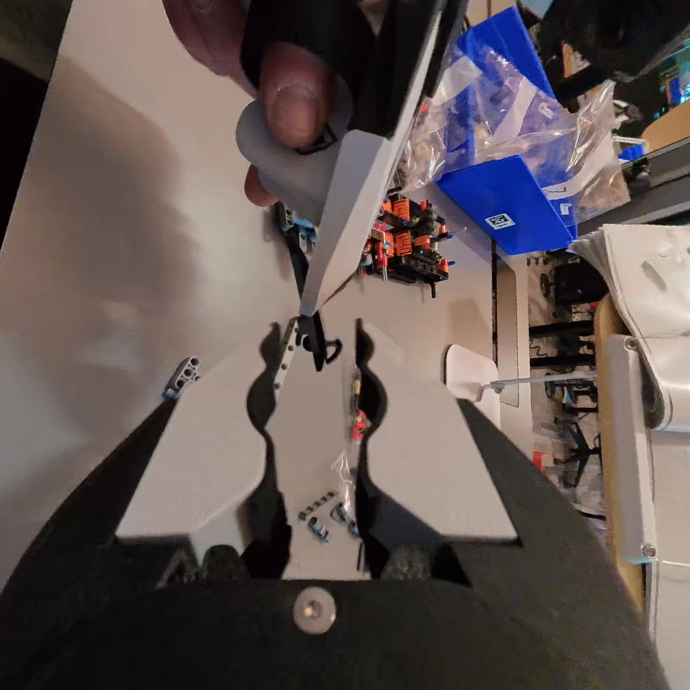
**How far does the spot at pixel <35, 454> lie from the point of view of this shot?**
Approximately 15.9 centimeters.

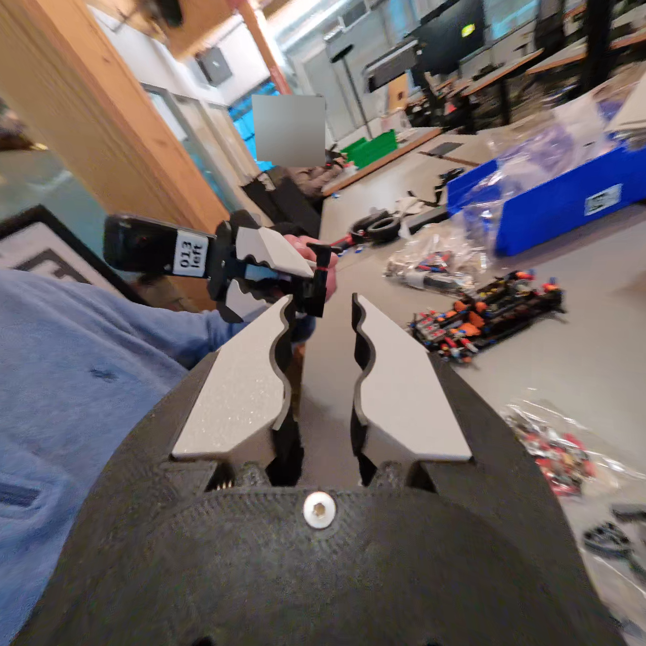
**How far does the spot at pixel <195, 196> lie from the point of view of this shot?**
Approximately 63.2 centimeters.

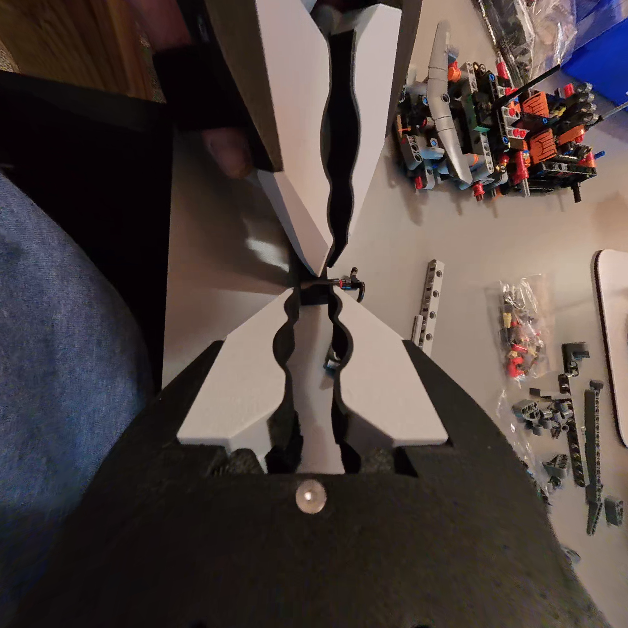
**How far does the spot at pixel <487, 40> lie from the point of view of this shot?**
Approximately 26.0 centimeters.

